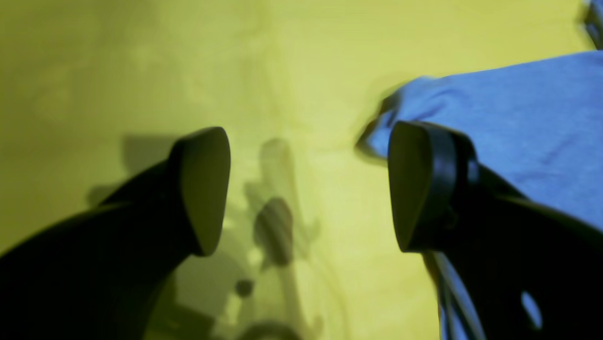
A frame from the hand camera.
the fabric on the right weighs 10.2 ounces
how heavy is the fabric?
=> 10.2 ounces
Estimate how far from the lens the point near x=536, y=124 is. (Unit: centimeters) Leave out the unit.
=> 32.2
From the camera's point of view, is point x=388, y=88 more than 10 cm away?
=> Yep
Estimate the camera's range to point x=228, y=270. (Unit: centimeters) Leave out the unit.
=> 22.5
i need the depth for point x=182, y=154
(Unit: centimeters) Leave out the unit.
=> 7.8
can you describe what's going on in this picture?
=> two dark gripper fingers reach in over a shiny yellowish surface. a piece of fabric lies off to the right, partly behind the right finger. the shot is a bit blurry, and there are dark reflections or shadows between the fingers.
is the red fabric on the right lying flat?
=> the fabric there is blue, not red
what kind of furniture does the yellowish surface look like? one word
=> table
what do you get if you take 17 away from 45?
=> 45 minus 17 is 28.
